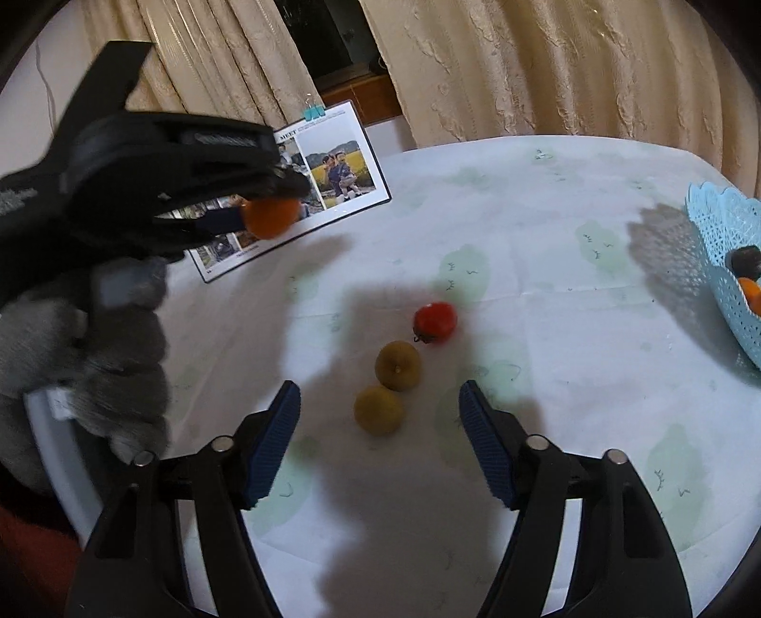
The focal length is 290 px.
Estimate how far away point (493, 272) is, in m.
0.205
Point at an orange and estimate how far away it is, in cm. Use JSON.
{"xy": [268, 217], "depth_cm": 16.1}
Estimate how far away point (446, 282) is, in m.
0.215
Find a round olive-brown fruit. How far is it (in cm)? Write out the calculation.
Location: (397, 363)
Opposite edges: (375, 366), (421, 366)
Apparent size = 421 - 375 = 46 px
Actual size ≈ 2.6 cm
Depth = focal length · actual size / apparent size = 290 · 2.6 / 46 = 16.4 cm
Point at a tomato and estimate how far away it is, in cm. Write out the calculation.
Location: (434, 323)
Opposite edges: (413, 323), (457, 323)
Apparent size = 457 - 413 = 44 px
Actual size ≈ 2.6 cm
Depth = focal length · actual size / apparent size = 290 · 2.6 / 44 = 17.1 cm
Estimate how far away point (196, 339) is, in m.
0.284
